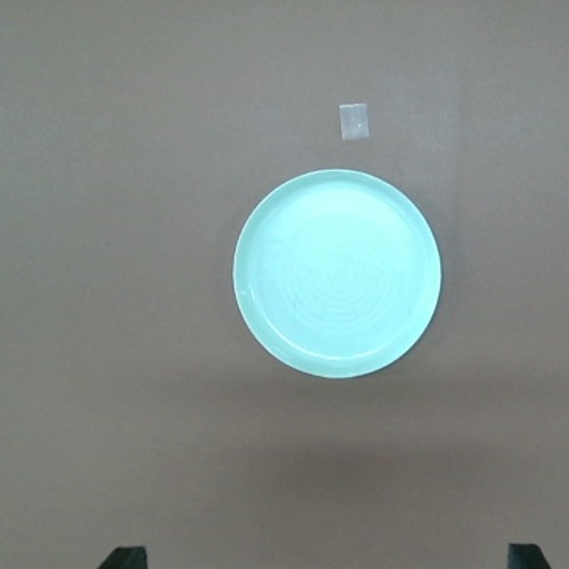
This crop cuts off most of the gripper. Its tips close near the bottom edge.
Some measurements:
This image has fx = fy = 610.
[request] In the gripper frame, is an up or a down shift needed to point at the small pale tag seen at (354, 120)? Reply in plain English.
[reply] For pointing at the small pale tag seen at (354, 120), the required vertical shift in the gripper frame is up.
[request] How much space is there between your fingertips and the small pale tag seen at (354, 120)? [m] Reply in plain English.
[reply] The Euclidean distance from the gripper fingertips to the small pale tag seen at (354, 120) is 0.443m.
